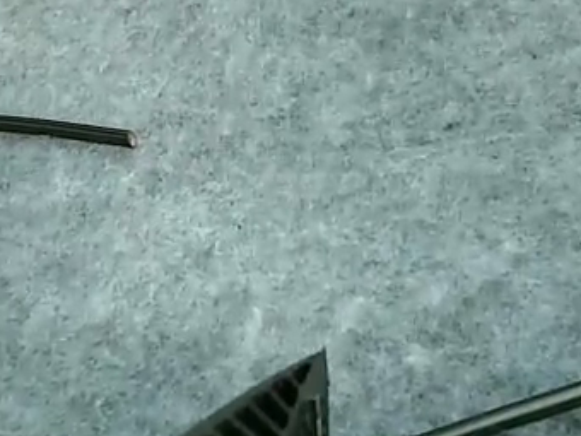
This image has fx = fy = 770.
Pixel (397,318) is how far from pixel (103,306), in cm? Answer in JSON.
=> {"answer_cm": 7.1}
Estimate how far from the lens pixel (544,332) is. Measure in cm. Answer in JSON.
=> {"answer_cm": 16.1}
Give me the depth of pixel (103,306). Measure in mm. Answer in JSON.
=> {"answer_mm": 190}
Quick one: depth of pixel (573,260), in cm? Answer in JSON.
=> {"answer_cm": 16.5}
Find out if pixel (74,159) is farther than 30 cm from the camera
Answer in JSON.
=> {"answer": false}
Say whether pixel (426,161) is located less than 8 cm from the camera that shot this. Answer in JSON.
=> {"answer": false}
